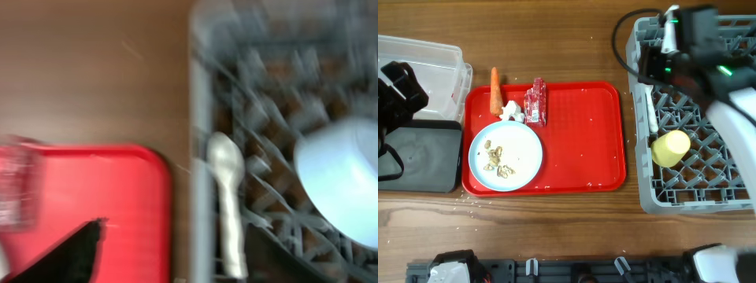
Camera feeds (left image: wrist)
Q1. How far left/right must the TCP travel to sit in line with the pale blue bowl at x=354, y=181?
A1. 14.9 centimeters right

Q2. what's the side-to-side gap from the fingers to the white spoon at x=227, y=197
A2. 6.7 centimeters right

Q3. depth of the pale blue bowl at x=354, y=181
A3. roughly 20.7 centimeters

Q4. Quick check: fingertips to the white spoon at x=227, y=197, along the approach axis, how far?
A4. roughly 17.4 centimeters

